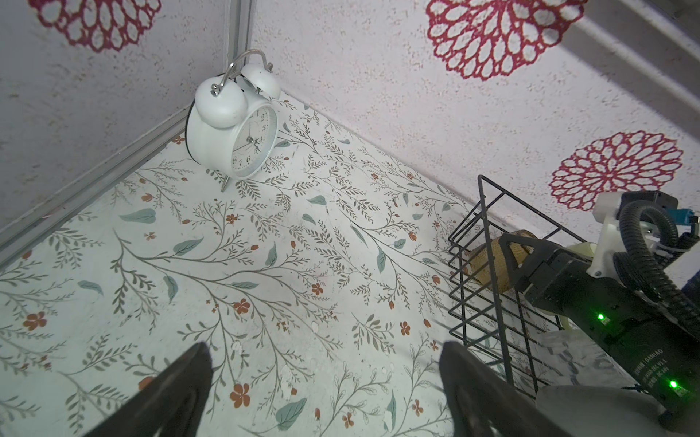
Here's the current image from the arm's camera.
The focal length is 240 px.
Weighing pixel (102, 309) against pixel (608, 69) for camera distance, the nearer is pixel (102, 309).
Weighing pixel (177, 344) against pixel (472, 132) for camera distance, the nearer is pixel (177, 344).
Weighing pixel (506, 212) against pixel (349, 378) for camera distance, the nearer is pixel (349, 378).
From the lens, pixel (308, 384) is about 0.244 metres away.
